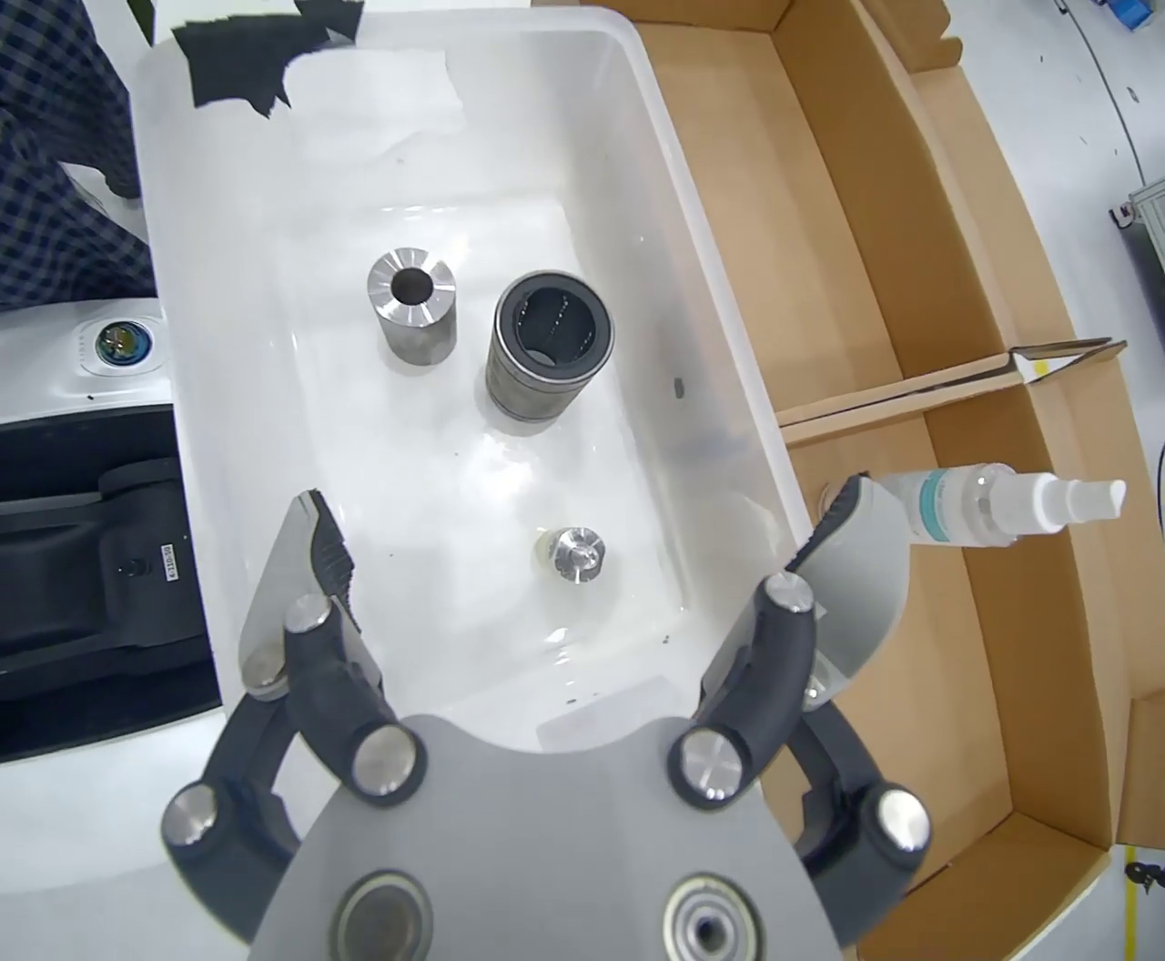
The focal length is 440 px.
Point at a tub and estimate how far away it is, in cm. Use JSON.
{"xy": [710, 309], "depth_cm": 17.6}
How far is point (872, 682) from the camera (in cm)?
26.6
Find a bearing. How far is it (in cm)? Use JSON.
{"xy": [548, 348], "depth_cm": 24.0}
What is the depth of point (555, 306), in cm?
20.1
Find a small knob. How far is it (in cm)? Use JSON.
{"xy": [578, 552], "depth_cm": 20.7}
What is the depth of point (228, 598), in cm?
13.2
